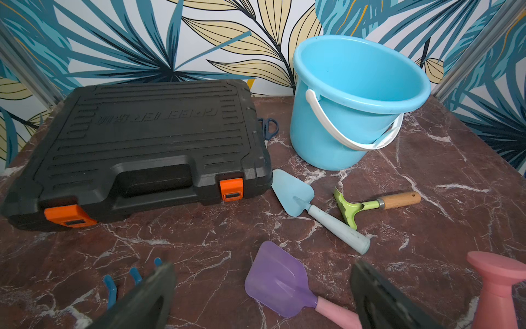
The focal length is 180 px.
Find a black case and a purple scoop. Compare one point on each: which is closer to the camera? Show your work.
Black case: pixel (139, 147), depth: about 29.8 cm
Purple scoop: pixel (276, 282), depth: about 26.7 cm
Depths: 26.7 < 29.8
Closer to the camera: purple scoop
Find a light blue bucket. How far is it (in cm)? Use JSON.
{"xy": [360, 84], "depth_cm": 39.7}
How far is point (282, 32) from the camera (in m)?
0.46
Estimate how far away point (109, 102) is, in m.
0.35
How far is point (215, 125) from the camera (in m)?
0.34
